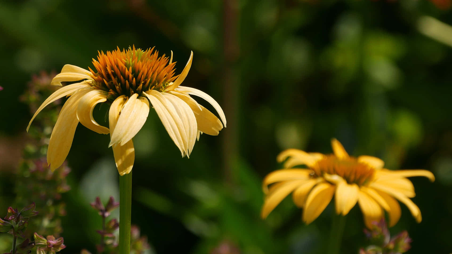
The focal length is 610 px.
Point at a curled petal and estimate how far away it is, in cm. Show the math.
Pixel: (64, 130)
Edges: (50, 169), (78, 91)
Size in the image = √((78 − 50)² + (169 − 91)²) = 83 px
Physical size ≈ 3.2 cm
Distance = focal length × physical size / size in the image = 610 × 3.2 / 83 = 23.5 cm
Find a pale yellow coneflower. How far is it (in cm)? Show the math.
Pixel: (130, 103)
Edges: (39, 107), (215, 101)
Size in the image = √((215 − 39)² + (107 − 101)²) = 176 px
Physical size ≈ 7.2 cm
Distance = focal length × physical size / size in the image = 610 × 7.2 / 176 = 25.0 cm
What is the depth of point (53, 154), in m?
0.230
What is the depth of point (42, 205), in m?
0.286
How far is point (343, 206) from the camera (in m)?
0.296
